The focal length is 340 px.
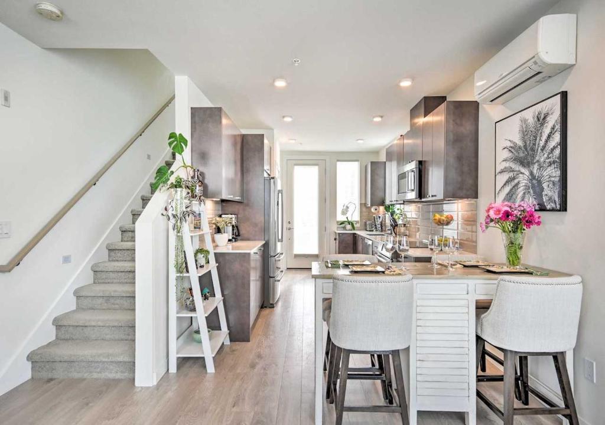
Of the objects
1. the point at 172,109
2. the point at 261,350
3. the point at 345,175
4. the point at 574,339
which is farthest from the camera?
the point at 345,175

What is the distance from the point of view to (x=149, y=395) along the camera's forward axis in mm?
2400

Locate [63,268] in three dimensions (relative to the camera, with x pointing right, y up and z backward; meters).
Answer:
(-2.16, -0.50, -3.08)

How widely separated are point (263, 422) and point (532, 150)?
8.38 ft

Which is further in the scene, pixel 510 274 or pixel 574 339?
pixel 510 274

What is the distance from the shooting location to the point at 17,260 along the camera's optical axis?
97.6 inches

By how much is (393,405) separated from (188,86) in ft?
10.7

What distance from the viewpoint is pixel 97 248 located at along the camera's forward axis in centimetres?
353

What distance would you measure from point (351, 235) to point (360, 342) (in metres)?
5.05

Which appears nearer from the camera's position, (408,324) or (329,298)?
(408,324)

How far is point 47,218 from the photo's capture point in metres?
2.90

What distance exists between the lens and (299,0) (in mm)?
2119

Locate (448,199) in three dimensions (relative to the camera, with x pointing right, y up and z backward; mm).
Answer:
(1485, 130, -3471)

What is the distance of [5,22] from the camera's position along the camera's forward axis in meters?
2.42

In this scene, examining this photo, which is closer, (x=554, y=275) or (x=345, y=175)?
(x=554, y=275)

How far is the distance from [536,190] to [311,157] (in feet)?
17.9

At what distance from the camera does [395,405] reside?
2252 millimetres

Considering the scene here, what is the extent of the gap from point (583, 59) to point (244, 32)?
2189mm

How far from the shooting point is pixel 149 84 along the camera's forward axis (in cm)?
463

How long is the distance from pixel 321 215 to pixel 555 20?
18.6 ft

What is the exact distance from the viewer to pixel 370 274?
2.17m

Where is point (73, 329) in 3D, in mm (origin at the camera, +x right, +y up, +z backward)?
(-1955, -1001, -2906)

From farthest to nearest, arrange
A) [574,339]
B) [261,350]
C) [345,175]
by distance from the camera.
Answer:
[345,175]
[261,350]
[574,339]
